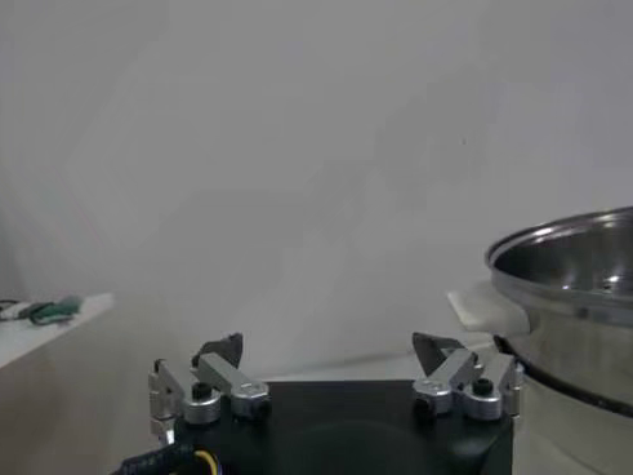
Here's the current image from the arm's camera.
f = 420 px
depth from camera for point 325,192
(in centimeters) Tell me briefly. The camera is separated from point 325,192 by 68.1cm.
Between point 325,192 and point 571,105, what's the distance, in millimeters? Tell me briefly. The estimated distance from point 571,105 to point 325,192 is 386mm.
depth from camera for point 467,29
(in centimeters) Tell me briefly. Point 467,29 has a depth from the camera of 62.4cm.
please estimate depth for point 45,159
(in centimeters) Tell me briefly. The range from the camera to point 45,159 is 70.7cm.
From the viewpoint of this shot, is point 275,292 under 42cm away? No
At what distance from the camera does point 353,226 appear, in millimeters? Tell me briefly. The range from the camera to point 353,226 is 687mm.
